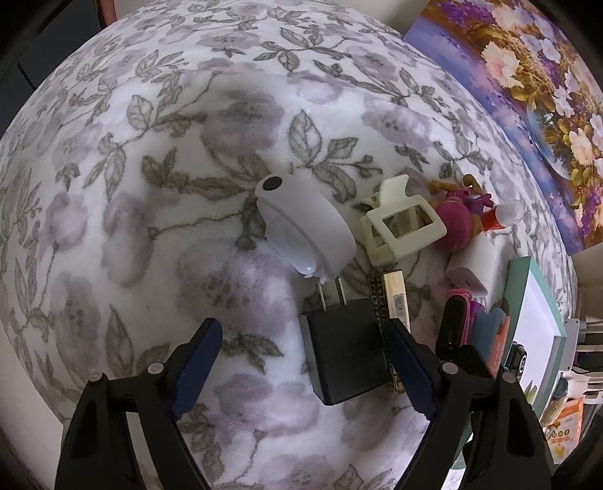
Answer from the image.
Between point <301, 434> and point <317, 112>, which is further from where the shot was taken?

Point <317, 112>.

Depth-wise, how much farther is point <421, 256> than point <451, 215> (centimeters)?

2.4 centimetres more distance.

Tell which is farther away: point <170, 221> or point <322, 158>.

Point <322, 158>.

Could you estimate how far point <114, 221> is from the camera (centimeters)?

It's 11.8 centimetres away.

